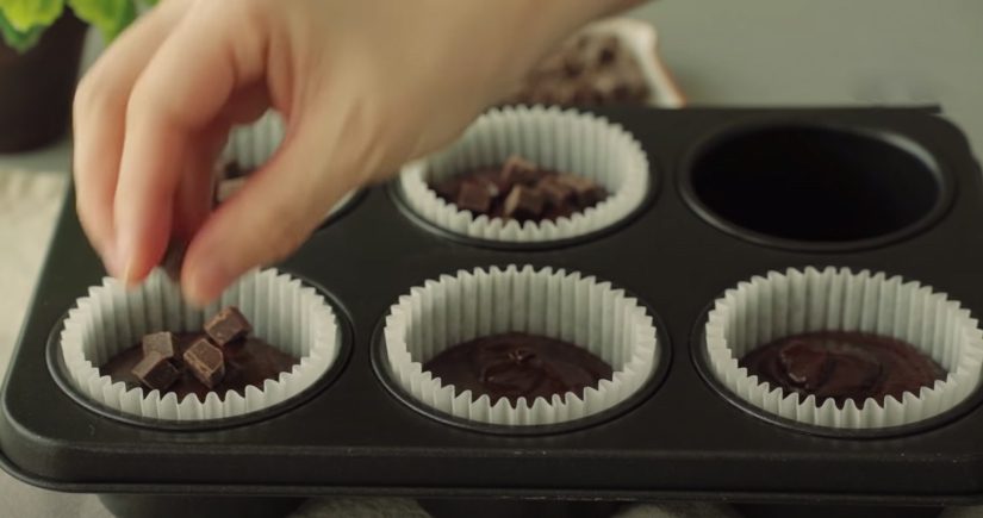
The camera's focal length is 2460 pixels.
Pixel (615, 91) and the white paper cupcake liner near (168, 312): which of them is farther from the lens?
Pixel (615, 91) is farther.
Report the depth value at the muffin pan cavity near (815, 185).
Somewhere near 69cm.
What's the z-distance of the pile of chocolate chips near (521, 192) from the camera?
Roughly 65cm.
